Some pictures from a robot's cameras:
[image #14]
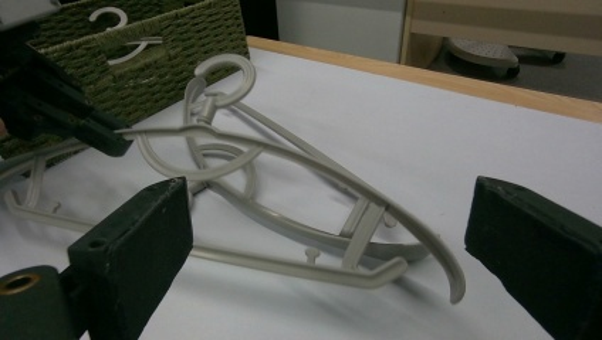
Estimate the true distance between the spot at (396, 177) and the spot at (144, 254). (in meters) 0.277
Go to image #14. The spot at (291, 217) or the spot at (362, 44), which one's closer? spot at (291, 217)
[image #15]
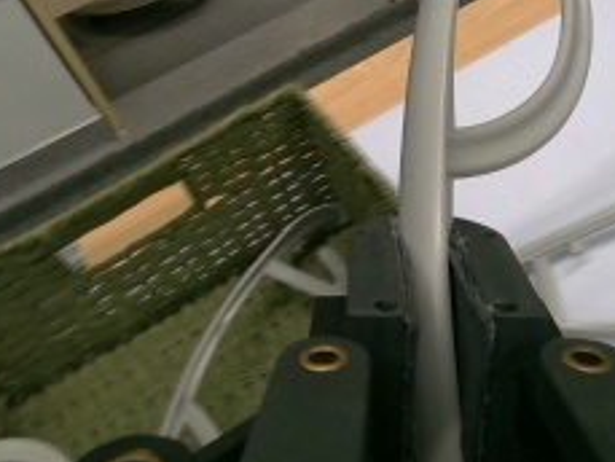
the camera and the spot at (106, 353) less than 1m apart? Yes.
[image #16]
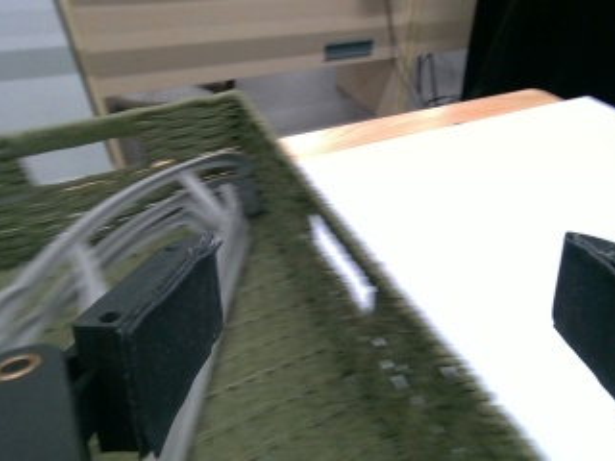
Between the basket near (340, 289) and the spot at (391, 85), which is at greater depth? spot at (391, 85)
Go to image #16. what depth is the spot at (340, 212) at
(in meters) 0.420
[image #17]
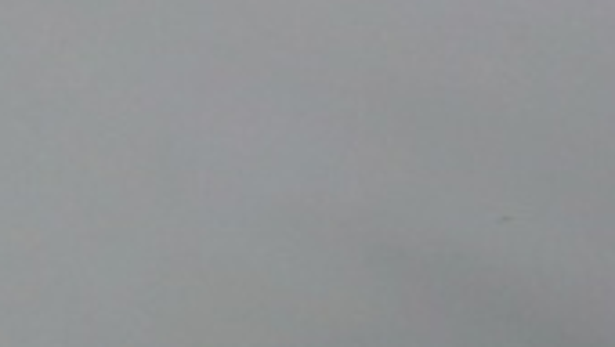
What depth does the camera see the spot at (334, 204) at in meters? 0.289
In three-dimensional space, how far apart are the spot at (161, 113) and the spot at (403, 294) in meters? 0.129
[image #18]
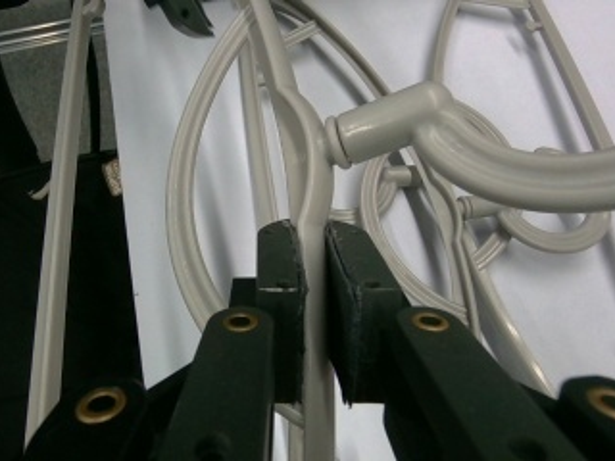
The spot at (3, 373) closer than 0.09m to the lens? No.
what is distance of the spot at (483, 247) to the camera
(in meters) 0.236
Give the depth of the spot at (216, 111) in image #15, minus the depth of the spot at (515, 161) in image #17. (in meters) 1.197
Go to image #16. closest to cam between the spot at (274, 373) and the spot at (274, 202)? spot at (274, 373)
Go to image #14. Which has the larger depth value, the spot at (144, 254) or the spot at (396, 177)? spot at (396, 177)
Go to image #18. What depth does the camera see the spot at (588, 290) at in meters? 0.240
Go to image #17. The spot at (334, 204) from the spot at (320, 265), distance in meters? 0.029
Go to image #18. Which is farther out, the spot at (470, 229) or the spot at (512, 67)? spot at (512, 67)
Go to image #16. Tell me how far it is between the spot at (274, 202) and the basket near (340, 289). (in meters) 0.117
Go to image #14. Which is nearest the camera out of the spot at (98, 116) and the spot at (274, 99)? spot at (98, 116)
